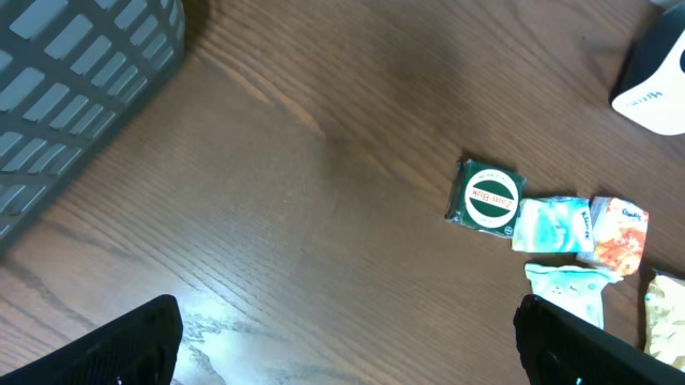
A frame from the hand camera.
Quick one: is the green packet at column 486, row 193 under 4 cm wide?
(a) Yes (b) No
(b)
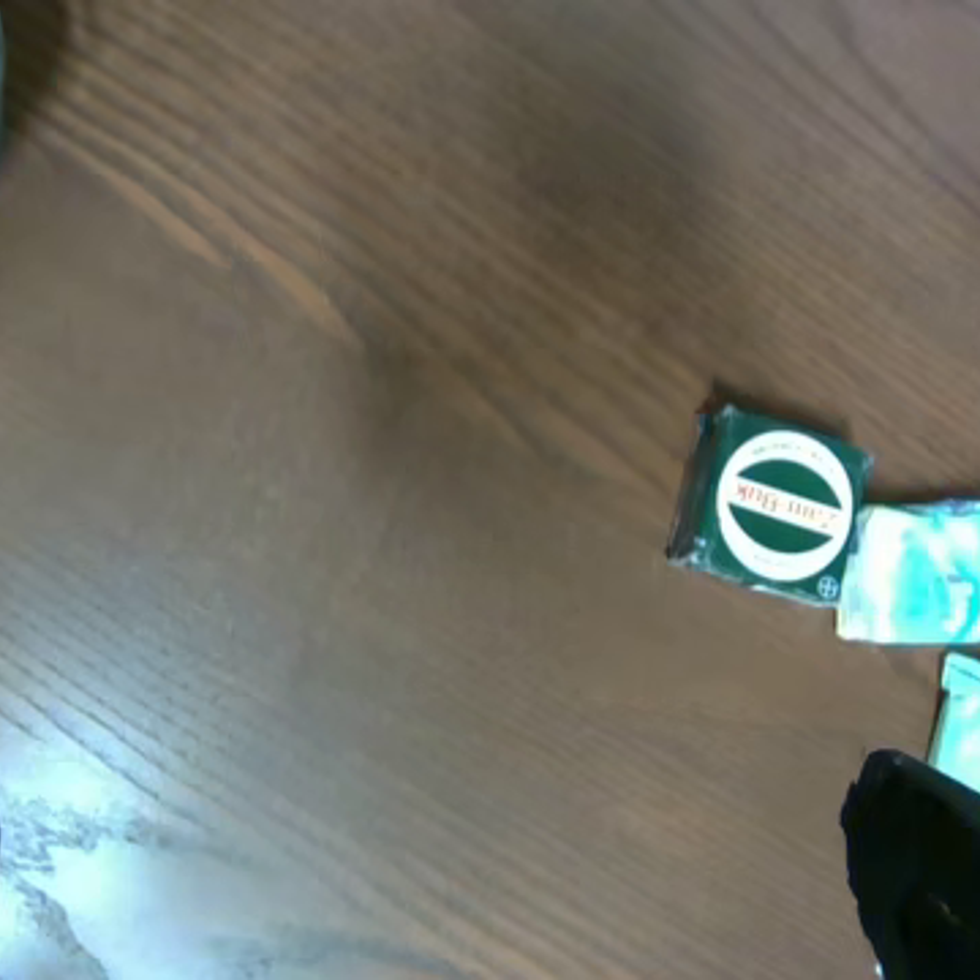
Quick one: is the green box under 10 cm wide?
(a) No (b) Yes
(b)
